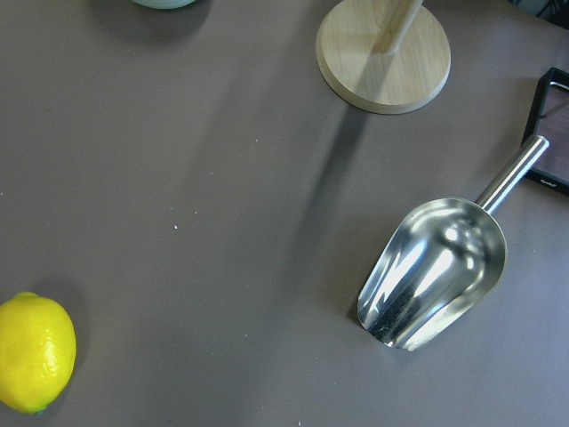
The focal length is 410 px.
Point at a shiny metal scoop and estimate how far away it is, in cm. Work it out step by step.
Position in the image: (436, 271)
Edge pixels: (428, 202), (497, 283)
Apparent size = √((497 - 428)² + (283 - 202)²) = 106 px
True size ≈ 9.2 cm
Depth = focal length × true size / apparent size = 410 × 9.2 / 106 = 35.6 cm
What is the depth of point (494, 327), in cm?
38.8
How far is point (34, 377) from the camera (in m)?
0.300
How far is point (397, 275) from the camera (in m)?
0.372
